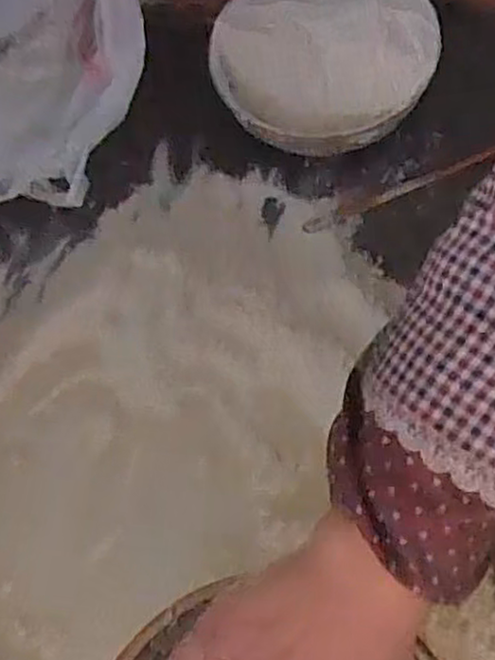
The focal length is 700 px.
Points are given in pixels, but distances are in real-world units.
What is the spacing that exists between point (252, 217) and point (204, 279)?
8.2 cm

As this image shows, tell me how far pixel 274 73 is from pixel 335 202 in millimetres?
120

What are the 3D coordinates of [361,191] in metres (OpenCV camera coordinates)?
(0.099, -0.121, 0.609)

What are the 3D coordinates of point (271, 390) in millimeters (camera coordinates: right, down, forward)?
(18, 45, 525)

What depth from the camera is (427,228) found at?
0.587 meters

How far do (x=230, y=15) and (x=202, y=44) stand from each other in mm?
81

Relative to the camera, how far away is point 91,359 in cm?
54.1

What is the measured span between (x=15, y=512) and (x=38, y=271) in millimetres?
199

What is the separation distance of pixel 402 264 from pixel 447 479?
12.34 inches

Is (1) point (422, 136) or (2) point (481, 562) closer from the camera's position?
(2) point (481, 562)

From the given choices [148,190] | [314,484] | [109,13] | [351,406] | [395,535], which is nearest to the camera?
[395,535]

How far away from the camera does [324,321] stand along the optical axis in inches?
21.03

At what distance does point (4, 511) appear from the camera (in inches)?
20.29

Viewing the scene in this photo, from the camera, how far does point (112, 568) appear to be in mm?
498

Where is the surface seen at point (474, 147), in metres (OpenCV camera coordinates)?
(0.197, -0.159, 0.609)

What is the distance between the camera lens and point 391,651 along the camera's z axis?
1.024 feet

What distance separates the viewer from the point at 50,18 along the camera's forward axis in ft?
2.197

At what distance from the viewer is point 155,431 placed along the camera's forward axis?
521mm

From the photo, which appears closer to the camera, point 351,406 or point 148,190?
point 351,406

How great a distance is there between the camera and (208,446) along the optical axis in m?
0.518

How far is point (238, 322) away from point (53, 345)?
14.7 centimetres

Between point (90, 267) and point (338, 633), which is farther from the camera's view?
point (90, 267)

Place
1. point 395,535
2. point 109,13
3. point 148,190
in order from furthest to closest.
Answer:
1. point 148,190
2. point 109,13
3. point 395,535
